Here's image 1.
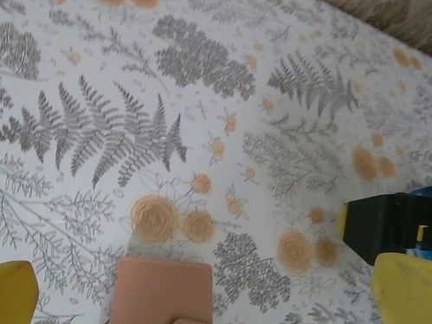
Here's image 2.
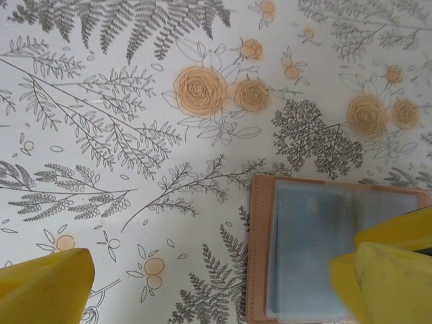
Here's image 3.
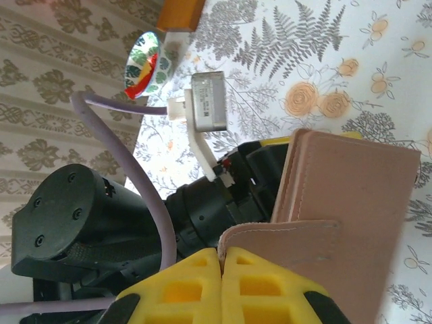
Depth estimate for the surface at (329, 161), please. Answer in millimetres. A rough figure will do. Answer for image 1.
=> roughly 410 mm
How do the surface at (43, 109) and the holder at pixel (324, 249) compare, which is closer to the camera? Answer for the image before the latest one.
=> the surface at (43, 109)
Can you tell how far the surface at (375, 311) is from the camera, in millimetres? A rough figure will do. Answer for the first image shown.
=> roughly 366 mm
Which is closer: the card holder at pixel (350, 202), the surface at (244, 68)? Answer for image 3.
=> the card holder at pixel (350, 202)
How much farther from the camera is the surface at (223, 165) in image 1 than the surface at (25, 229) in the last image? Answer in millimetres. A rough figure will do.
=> 182 mm
